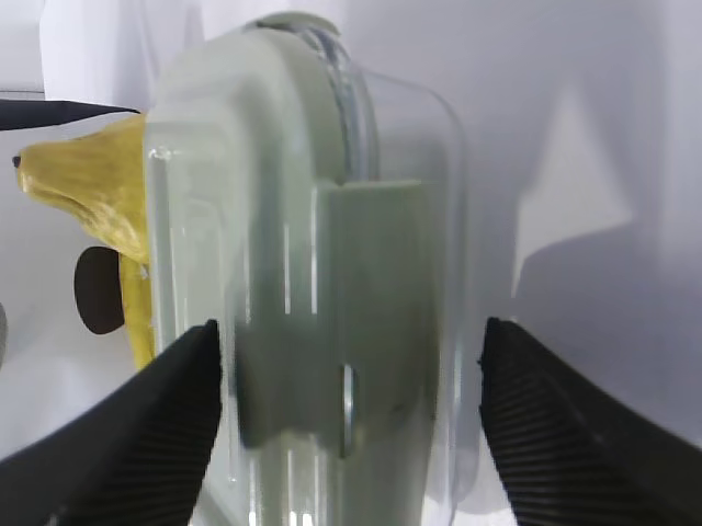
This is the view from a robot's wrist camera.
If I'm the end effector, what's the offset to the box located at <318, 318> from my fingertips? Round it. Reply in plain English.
Should be 1 centimetre left, 2 centimetres up and 2 centimetres back.
